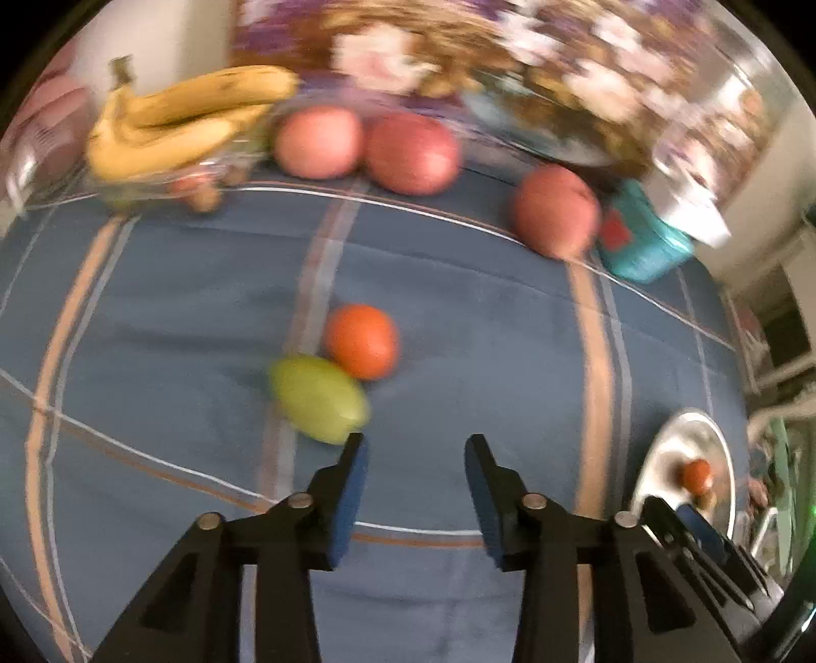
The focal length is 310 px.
1. Can you tell me whether the green fruit at <321, 401> or the steel bowl is closer to the camera?
green fruit
2. Would a ruler show the small orange at <361, 337> as wider than 1 inch? True or false?
true
3. distance the green fruit at <321, 401> and the small orange at <361, 337>
Measure in inches.
1.5
